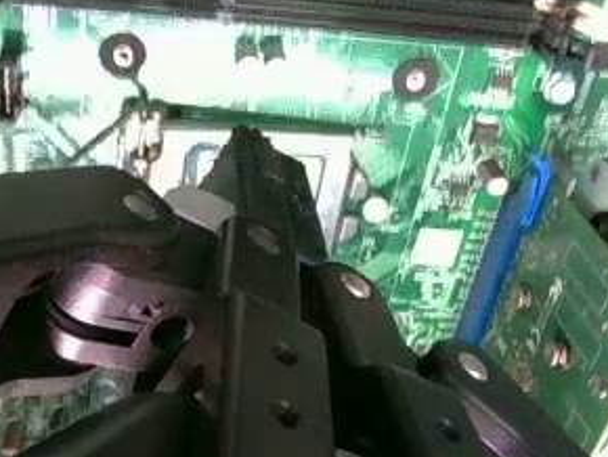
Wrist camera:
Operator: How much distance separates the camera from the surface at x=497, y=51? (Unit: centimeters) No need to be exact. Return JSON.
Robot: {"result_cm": 22}
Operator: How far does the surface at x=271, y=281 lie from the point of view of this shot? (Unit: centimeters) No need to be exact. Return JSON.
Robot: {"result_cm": 11}
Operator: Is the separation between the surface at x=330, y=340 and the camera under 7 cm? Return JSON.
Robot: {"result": false}
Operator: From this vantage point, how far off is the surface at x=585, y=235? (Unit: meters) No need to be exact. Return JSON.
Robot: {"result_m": 0.21}
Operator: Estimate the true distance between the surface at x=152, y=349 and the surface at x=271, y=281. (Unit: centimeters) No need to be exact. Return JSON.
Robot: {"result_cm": 2}
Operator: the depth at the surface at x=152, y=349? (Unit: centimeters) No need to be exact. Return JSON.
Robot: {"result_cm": 12}
